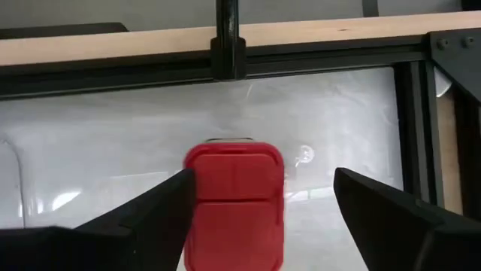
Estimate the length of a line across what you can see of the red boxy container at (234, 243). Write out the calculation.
True size ≈ 3.6 cm
Edges: (197, 205), (283, 206)
Apparent size = √((283 - 197)² + (206 - 205)²) = 86 px
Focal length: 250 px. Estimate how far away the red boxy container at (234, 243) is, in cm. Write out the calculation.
Depth = focal length × true size / apparent size = 250 × 3.6 / 86 = 10.5 cm
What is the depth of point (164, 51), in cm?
18.1
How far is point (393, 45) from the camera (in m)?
0.198
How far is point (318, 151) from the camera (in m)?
0.205
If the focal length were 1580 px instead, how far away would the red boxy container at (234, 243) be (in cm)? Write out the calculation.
Depth = focal length × true size / apparent size = 1580 × 3.6 / 86 = 66.1 cm
